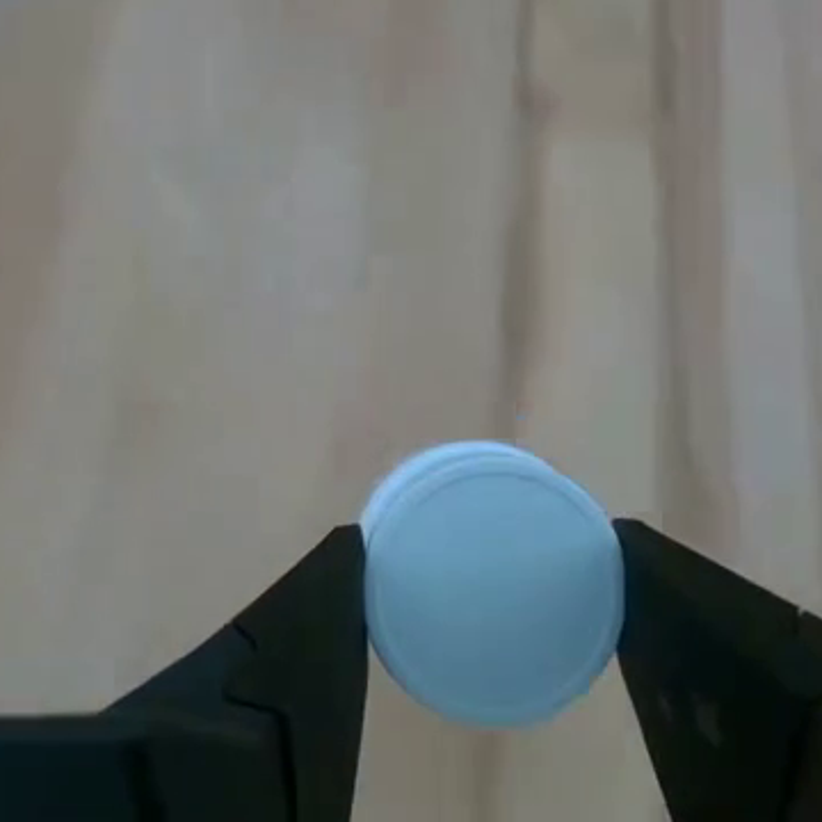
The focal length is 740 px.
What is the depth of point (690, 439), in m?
0.213
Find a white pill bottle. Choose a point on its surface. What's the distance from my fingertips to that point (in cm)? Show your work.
Where the fingertips would meet: pixel (481, 549), depth: about 11.0 cm
White pill bottle: pixel (492, 581), depth: about 9.6 cm
Ahead = object depth - fingertip depth = 9.6 - 11.0 = -1.4 cm
Right of the fingertips: about 0.0 cm
Down from the fingertips: about 0.2 cm
Distance = sqrt(ahead^2 + right^2 + down^2) = sqrt((-1.4)^2 + 0.0^2 + 0.2^2) = 1.4 cm
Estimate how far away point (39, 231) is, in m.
0.226
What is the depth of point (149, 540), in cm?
19.9
